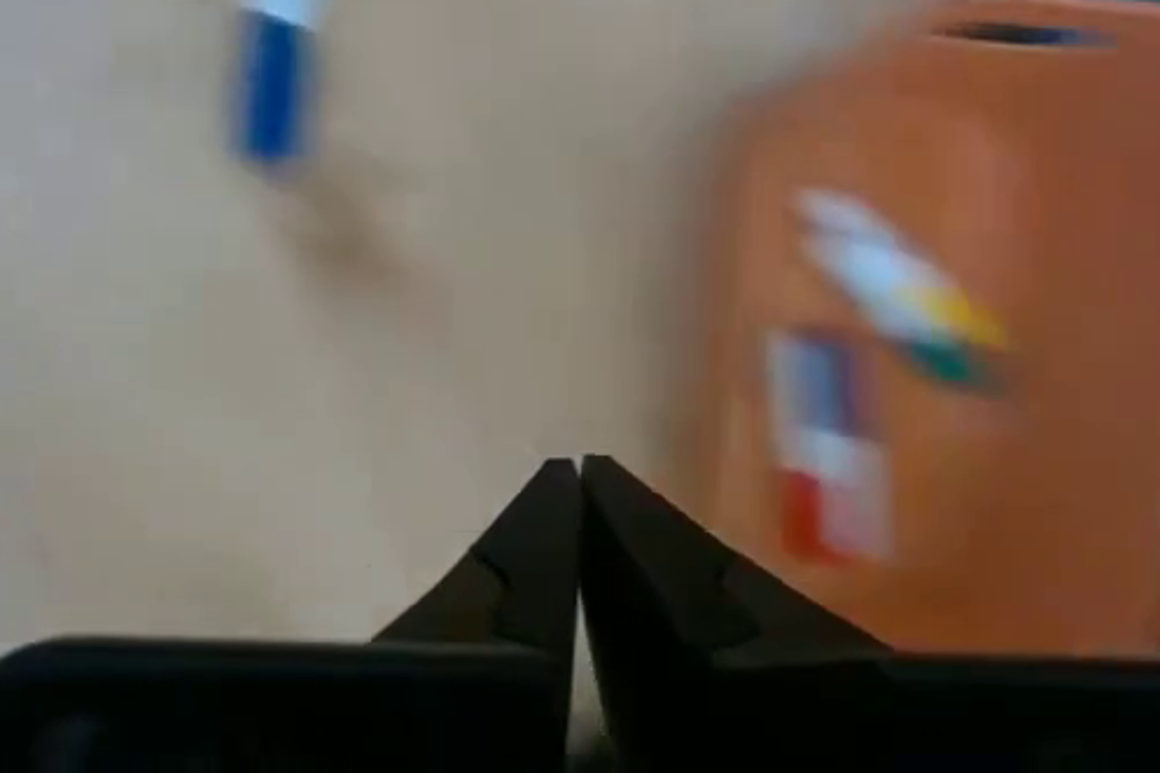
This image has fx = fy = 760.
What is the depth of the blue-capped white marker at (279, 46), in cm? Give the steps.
Real size ≈ 1.9 cm
Endpoints: (243, 42), (314, 51)
Size in pixels = √((314 − 243)² + (51 − 42)²) = 72 px
Depth = focal length × real size / size in pixels = 760 × 1.9 / 72 = 20.1 cm
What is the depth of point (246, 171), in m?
0.209
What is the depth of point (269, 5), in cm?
20.2
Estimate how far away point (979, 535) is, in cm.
27.8
